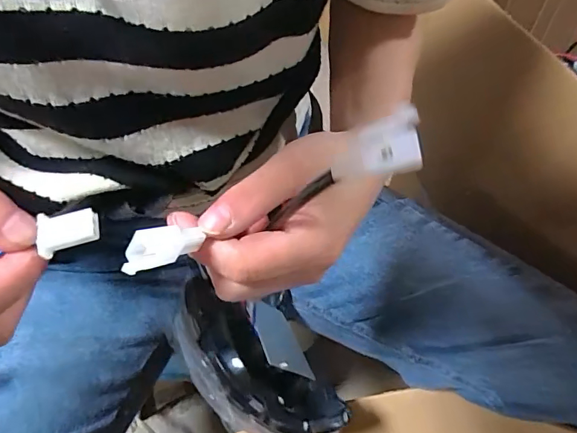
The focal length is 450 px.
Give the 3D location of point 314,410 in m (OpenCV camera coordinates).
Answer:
(0.019, 0.146, 0.355)

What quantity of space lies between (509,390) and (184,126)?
29.8 cm

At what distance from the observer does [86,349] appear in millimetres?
345

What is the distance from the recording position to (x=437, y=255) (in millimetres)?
369

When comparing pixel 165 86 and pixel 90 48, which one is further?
pixel 165 86

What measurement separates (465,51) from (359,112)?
0.881 feet

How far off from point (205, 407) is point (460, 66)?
23.11 inches

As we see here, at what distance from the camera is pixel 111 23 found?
0.20 meters

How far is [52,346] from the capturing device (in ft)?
1.10

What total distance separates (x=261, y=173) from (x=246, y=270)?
1.63 inches

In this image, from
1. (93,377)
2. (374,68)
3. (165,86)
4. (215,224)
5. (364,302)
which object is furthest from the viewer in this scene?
(364,302)

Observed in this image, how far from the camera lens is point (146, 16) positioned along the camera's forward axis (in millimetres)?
197

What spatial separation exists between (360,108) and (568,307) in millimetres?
227

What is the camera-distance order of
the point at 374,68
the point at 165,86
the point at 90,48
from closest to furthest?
the point at 90,48
the point at 165,86
the point at 374,68

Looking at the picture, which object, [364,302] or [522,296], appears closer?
[522,296]

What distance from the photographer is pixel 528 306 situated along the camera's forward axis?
350 millimetres

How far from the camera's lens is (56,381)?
0.33m

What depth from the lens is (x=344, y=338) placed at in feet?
1.39

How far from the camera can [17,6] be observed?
0.19 meters

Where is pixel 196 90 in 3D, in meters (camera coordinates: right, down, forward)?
(-0.051, -0.070, 0.243)

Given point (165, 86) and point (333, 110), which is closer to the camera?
point (165, 86)

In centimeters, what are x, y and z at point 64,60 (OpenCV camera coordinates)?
(-11.0, -7.6, 21.1)
